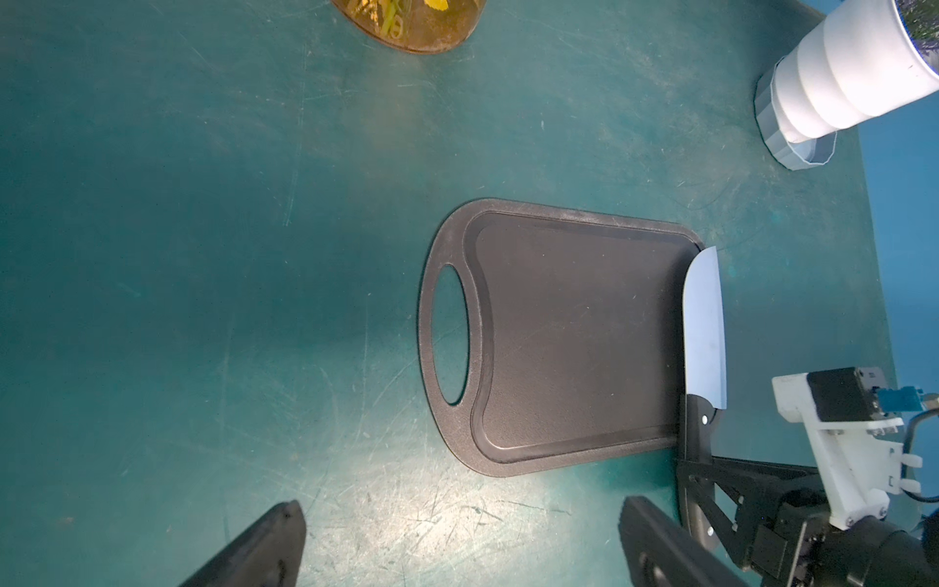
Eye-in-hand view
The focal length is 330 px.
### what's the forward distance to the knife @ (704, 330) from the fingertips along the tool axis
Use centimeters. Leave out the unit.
21.7

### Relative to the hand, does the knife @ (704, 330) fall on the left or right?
right

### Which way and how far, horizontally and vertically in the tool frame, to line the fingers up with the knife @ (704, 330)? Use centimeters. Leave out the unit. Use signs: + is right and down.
[23.6, 7.4]

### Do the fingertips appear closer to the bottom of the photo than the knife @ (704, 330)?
yes

